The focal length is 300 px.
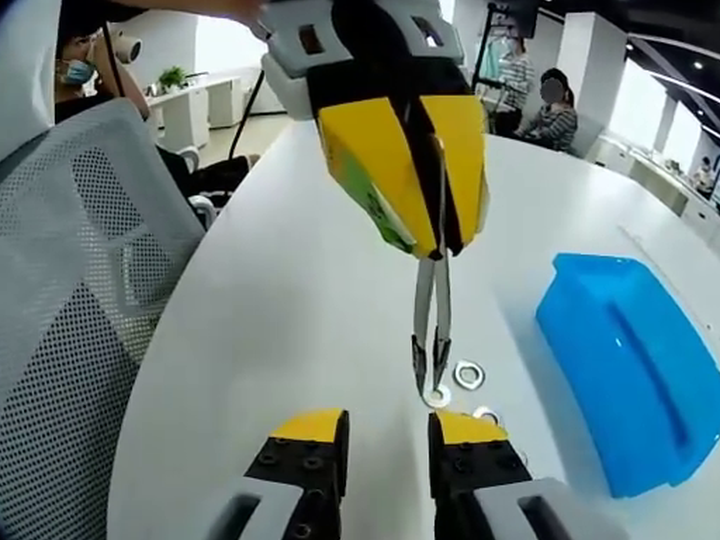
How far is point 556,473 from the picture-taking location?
0.336 feet

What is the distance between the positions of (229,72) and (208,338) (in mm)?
4881

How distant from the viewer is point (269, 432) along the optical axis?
4.92 inches

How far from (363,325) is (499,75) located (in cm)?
198.7

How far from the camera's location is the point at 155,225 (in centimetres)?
20.8

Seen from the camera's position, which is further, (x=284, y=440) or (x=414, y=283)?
(x=414, y=283)

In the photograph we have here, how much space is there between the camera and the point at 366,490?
0.347 ft

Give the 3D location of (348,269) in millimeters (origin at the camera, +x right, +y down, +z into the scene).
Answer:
(-9, -1, 222)

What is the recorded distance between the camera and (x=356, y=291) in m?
0.204

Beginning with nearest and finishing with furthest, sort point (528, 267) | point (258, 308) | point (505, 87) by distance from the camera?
point (258, 308) → point (528, 267) → point (505, 87)

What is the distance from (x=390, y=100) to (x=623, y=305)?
0.868ft

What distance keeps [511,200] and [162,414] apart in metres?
0.420

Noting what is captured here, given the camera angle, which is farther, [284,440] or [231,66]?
[231,66]

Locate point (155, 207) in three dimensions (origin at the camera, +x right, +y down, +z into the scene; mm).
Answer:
(-177, -54, 207)

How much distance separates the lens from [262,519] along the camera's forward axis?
4.3 cm

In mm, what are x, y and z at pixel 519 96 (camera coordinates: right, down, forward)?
(1174, -1352, 1748)

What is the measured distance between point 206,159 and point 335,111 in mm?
3070

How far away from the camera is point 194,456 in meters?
0.108

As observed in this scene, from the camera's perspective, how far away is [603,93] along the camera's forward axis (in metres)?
2.446

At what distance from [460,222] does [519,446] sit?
0.128m

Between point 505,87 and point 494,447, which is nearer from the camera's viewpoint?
point 494,447

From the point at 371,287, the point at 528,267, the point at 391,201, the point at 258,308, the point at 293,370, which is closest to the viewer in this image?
the point at 391,201

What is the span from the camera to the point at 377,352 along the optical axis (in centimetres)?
16.6
